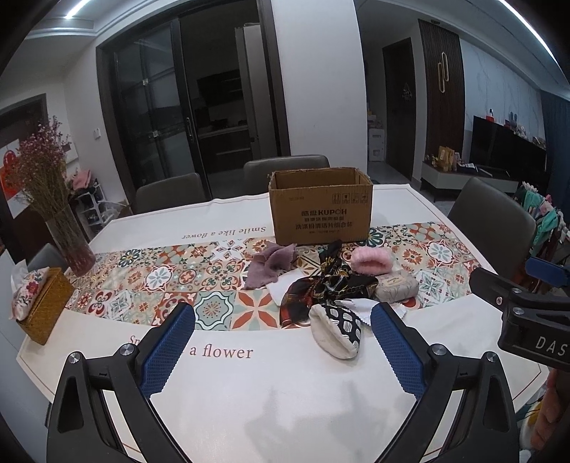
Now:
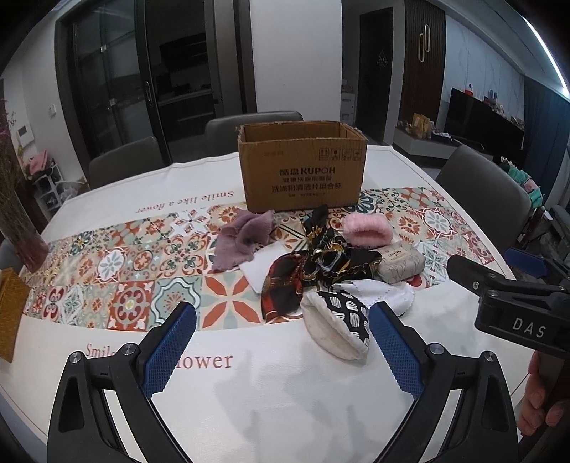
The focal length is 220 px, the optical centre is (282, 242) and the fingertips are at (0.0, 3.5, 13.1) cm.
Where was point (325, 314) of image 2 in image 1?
[325, 321]
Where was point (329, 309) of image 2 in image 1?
[327, 317]
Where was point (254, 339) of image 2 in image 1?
[271, 339]
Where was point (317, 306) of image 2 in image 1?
[320, 315]
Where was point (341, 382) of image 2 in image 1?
[334, 376]
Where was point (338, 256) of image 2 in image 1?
[340, 279]
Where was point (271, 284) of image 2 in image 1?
[288, 299]
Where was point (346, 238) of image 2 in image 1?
[352, 267]
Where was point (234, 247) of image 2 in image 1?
[263, 271]
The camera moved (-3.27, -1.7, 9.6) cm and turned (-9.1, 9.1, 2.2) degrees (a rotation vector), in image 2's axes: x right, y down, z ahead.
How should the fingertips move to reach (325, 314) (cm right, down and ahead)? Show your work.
Match in image 1: (325, 321)
Lens distortion: small
Corrected for the turn = (325, 321) rotated by (9.1, -9.1, -2.2) degrees = (291, 281)
Parallax in x = 291 - 325 = -34 px
Pixels from centre = 291 - 282 = 9 px
Depth = (focal length * move right - pixels from centre * move ahead) / parallax = (220 * (-3.27) - 9 * 9.6) / (-34) = (-719.4 - 86.4) / (-34) = -805.8 / (-34) = 23.7 cm
Right of the camera ≈ 4.9 cm
Down from the camera ≈ 8.3 cm
From the fingertips = (right, down, depth) - fingertips = (4.9, 8.3, 23.7) - (0.0, 3.5, 13.1) = (4.9, 4.8, 10.6) cm
Between the fingers? no
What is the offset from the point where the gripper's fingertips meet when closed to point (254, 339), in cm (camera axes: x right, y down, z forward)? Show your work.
Match in image 1: (271, 339)
Lens distortion: small
Corrected for the turn = (271, 339) rotated by (9.1, -9.1, -2.2) degrees = (240, 302)
Parallax in y = 302 - 339 = -37 px
Pixels from centre = 302 - 242 = 60 px
Depth = (focal length * move down - pixels from centre * move ahead) / parallax = (220 * (-1.7) - 60 * 9.6) / (-37) = (-374 - 576) / (-37) = -950 / (-37) = 25.7 cm
Right of the camera ≈ -3.5 cm
Down from the camera ≈ 12.4 cm
From the fingertips = (right, down, depth) - fingertips = (-3.5, 12.4, 25.7) - (0.0, 3.5, 13.1) = (-3.5, 8.9, 12.6) cm
Between the fingers? no
